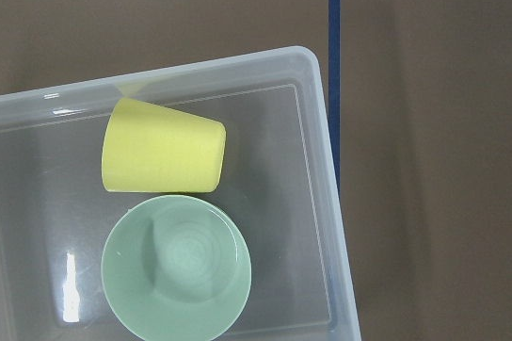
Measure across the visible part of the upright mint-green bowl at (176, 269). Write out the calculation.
Actual size ≈ 12.4 cm
Edges: (101, 267), (250, 267)
Apparent size = 250 − 101 = 149 px
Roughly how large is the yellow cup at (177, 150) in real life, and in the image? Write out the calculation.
Actual size ≈ 9.1 cm
Edges: (104, 143), (223, 155)
Apparent size = √((223 − 104)² + (155 − 143)²) = 120 px
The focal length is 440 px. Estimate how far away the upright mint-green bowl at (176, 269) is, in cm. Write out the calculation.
Distance from the camera = focal length × actual size / apparent size = 440 × 12.4 / 149 = 36.6 cm
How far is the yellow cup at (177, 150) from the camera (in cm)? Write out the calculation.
Distance from the camera = focal length × actual size / apparent size = 440 × 9.1 / 120 = 33.4 cm
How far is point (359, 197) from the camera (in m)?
0.378
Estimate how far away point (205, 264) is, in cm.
38.4
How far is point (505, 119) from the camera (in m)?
0.369
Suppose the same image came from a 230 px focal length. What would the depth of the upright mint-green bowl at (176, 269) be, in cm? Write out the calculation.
Distance from the camera = focal length × actual size / apparent size = 230 × 12.4 / 149 = 19.1 cm
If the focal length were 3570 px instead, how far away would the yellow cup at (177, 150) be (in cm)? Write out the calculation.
Distance from the camera = focal length × actual size / apparent size = 3570 × 9.1 / 120 = 270.7 cm
